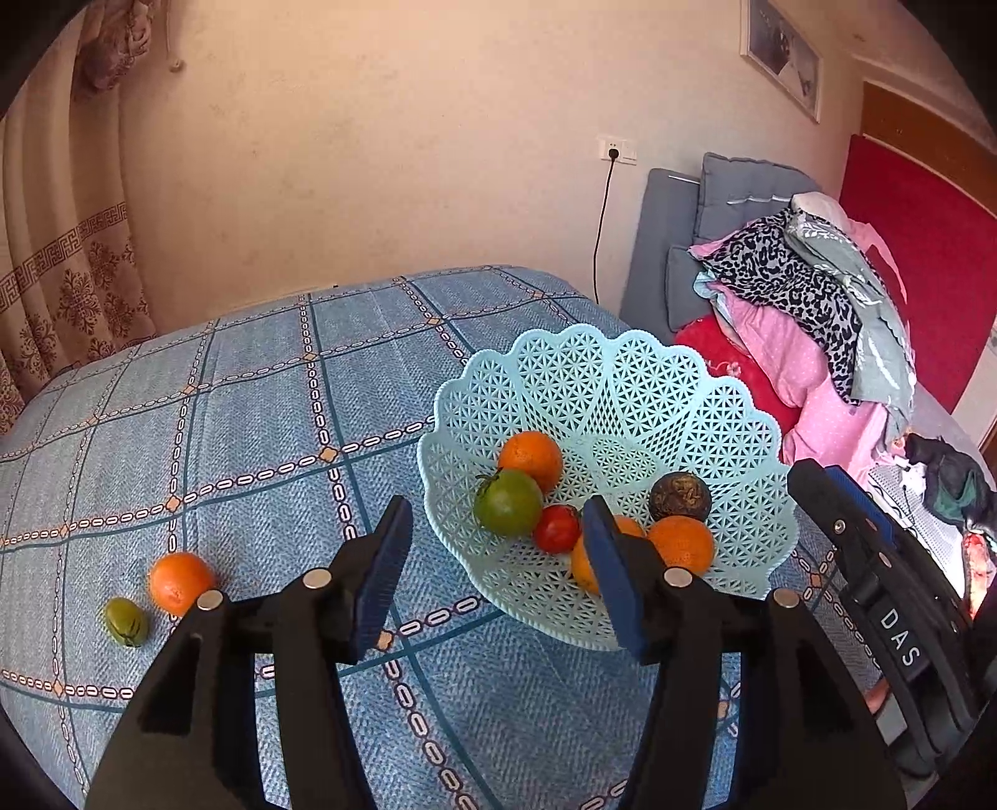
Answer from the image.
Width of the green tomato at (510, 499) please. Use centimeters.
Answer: about 3.5 cm
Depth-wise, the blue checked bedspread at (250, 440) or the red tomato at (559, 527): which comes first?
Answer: the red tomato
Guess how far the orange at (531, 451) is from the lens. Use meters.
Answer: about 0.215 m
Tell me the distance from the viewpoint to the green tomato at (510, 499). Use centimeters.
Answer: about 18.8 cm
